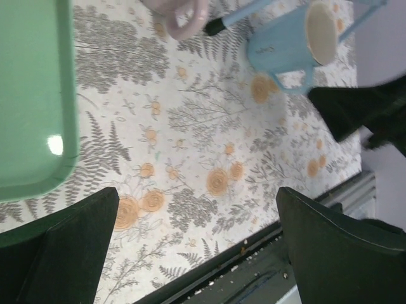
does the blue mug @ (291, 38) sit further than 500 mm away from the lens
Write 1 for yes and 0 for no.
0
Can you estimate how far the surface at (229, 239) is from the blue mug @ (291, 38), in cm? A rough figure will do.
30 cm
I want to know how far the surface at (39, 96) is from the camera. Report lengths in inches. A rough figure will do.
10 in
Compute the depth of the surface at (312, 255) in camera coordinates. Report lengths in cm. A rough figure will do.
10 cm
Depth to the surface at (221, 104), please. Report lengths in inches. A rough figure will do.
16 in
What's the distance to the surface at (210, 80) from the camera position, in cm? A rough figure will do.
39 cm
